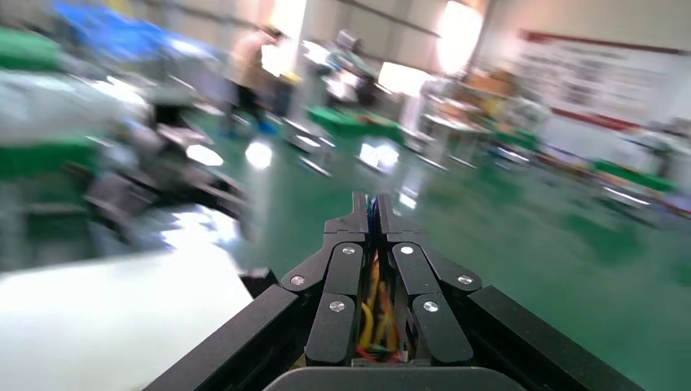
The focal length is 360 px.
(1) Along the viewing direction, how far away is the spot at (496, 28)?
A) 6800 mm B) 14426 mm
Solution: A
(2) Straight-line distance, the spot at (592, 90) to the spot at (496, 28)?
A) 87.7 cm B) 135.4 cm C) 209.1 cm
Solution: C
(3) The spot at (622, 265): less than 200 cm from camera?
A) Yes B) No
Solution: B
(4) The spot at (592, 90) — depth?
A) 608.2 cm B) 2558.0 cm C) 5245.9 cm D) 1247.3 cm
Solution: A
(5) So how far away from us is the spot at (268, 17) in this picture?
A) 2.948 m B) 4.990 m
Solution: B
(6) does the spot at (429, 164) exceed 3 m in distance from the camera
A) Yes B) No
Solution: A
